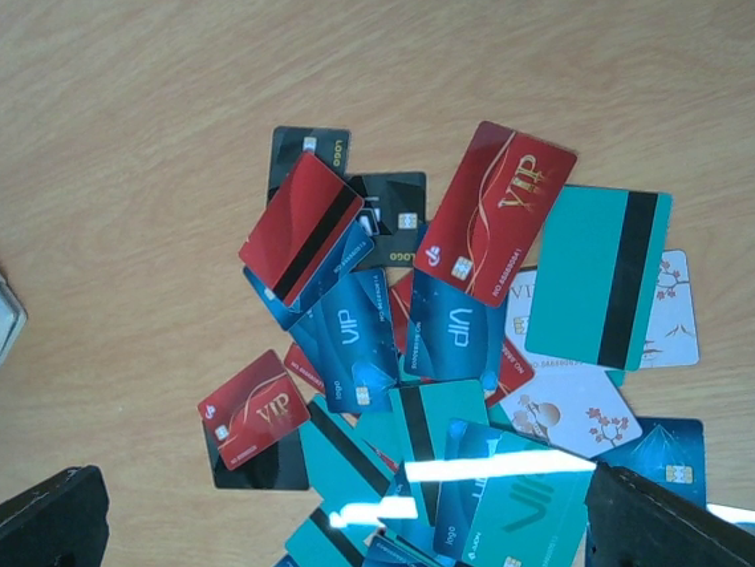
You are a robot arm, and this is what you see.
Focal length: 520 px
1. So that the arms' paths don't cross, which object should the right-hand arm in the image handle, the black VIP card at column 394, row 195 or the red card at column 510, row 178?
the red card
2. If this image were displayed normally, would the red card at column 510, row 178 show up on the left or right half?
right
